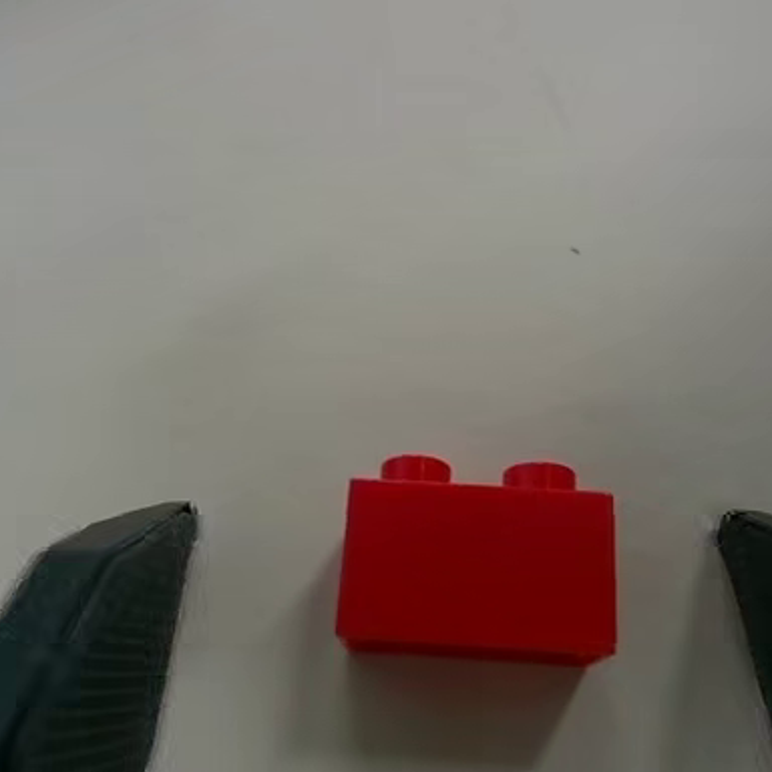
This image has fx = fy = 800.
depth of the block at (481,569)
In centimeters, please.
Roughly 8.4 centimeters.
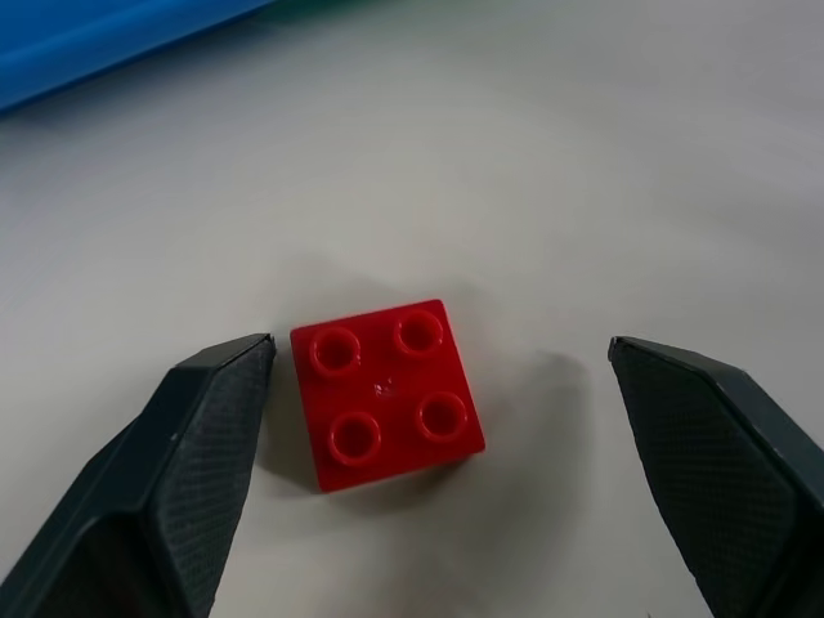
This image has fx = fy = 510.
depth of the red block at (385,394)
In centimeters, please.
Roughly 9.9 centimeters.
